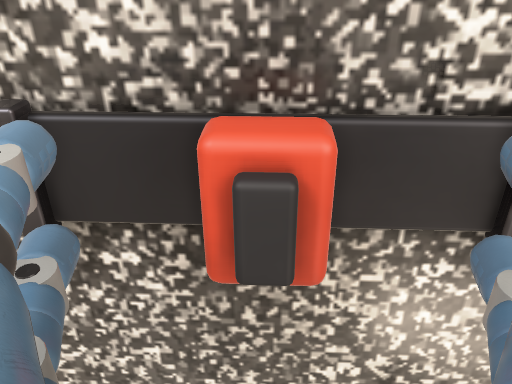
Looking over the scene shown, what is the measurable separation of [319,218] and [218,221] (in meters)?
0.034

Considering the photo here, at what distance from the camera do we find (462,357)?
22.8cm

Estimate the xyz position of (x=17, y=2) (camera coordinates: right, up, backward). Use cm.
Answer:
(-8.7, 6.9, -15.4)

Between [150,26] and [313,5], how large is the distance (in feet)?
0.195

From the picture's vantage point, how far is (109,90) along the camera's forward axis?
0.551 ft

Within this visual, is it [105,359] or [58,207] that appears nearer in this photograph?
[58,207]

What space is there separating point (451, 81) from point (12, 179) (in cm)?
14.9

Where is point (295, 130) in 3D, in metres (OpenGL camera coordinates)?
(0.012, 0.019, -0.133)

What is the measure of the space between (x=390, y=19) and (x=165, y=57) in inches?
3.27

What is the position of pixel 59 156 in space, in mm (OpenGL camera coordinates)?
(-80, 14, -172)

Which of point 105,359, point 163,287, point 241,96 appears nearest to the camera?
point 241,96

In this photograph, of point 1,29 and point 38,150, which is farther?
point 1,29

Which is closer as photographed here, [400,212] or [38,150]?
[38,150]

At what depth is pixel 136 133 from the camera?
16.5 cm

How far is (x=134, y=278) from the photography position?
0.702 ft

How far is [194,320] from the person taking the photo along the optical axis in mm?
226

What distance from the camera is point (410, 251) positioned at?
0.197 meters

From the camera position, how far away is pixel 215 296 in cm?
21.7

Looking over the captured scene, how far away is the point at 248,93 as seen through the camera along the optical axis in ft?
0.543

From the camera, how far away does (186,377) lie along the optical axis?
248mm

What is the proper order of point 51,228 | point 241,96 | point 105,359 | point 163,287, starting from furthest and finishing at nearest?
point 105,359
point 163,287
point 241,96
point 51,228

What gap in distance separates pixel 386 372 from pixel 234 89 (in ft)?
0.583

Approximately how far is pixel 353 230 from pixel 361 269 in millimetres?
23
